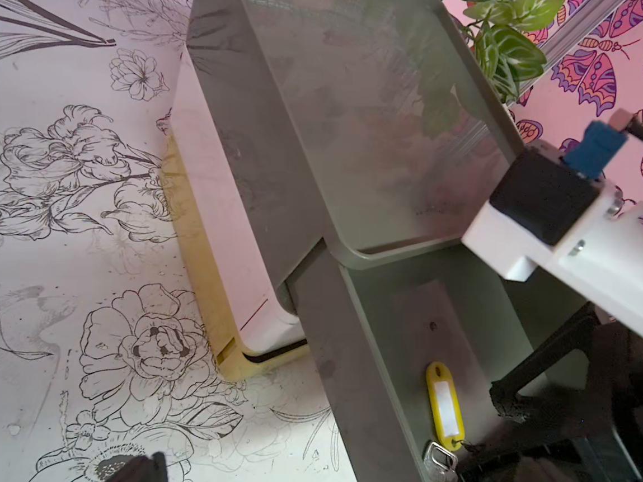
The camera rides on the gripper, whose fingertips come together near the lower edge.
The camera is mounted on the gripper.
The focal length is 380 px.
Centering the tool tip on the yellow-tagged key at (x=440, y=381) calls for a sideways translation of six centimetres to the right.
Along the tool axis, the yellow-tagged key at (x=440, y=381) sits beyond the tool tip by eleven centimetres.
